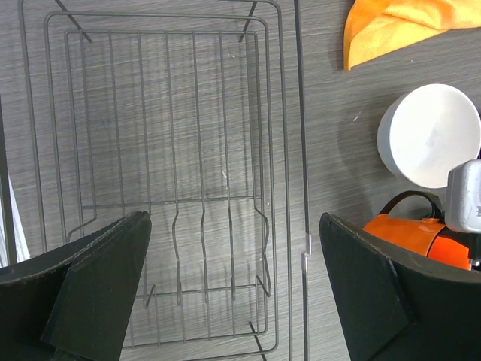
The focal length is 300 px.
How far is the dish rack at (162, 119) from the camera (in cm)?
35.3
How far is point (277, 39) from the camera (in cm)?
36.5
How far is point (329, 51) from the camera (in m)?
0.375
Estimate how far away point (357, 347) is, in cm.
10.5
